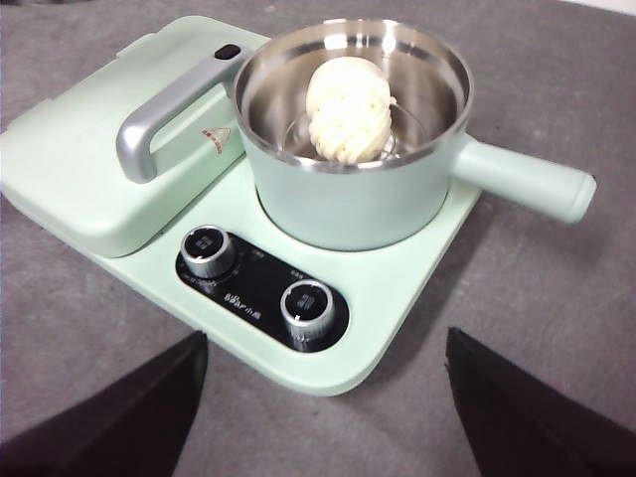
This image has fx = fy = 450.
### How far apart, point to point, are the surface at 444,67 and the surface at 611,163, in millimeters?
That's roughly 232 millimeters.

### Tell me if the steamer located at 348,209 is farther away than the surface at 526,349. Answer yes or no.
no

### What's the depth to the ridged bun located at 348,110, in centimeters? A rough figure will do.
30 centimeters or so.

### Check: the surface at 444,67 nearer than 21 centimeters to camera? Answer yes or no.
no

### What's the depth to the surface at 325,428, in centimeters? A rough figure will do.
Close to 30 centimeters.

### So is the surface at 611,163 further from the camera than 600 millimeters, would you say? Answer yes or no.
no

